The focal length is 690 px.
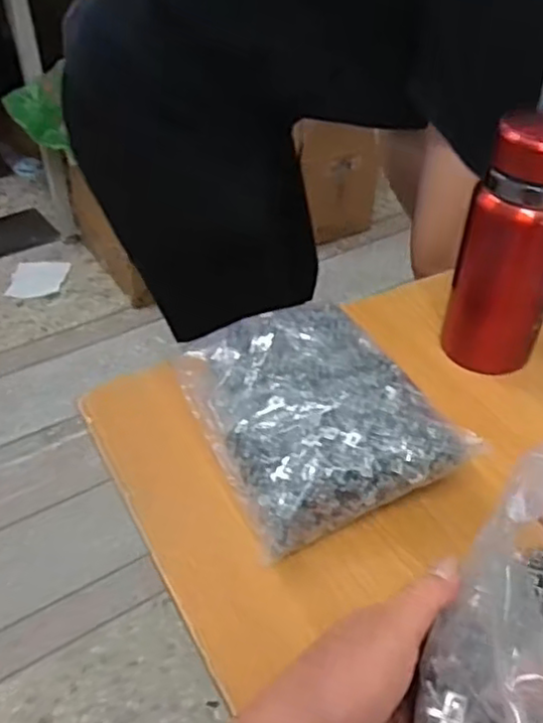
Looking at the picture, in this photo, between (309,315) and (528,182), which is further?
(309,315)

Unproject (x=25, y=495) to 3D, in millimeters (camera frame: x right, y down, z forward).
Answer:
(-534, 297, 1531)

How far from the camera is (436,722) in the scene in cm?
28.3

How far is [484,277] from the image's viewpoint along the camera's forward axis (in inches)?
22.41

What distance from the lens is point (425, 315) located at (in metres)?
0.662

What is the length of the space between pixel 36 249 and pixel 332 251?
37.07 inches

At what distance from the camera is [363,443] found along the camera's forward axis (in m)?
0.451

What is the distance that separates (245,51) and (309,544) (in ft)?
2.127

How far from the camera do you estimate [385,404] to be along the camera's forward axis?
1.570 ft

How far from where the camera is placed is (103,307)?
2115mm

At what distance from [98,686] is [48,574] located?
0.954 feet

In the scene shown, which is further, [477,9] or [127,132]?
[127,132]

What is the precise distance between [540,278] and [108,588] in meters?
1.059

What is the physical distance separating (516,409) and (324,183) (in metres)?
1.679

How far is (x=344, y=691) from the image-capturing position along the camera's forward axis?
272 millimetres

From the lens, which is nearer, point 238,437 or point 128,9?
point 238,437

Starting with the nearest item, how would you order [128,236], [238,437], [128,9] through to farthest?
[238,437]
[128,9]
[128,236]

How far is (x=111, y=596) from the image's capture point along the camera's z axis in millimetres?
1294

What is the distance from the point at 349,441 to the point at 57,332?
1.655m

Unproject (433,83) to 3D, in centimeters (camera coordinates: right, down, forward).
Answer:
(16.9, -28.6, 73.5)

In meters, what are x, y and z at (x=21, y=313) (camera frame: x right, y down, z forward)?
(-0.720, -0.132, 2.083)

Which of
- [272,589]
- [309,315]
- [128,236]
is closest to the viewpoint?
[272,589]

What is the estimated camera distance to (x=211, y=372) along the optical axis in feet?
1.822
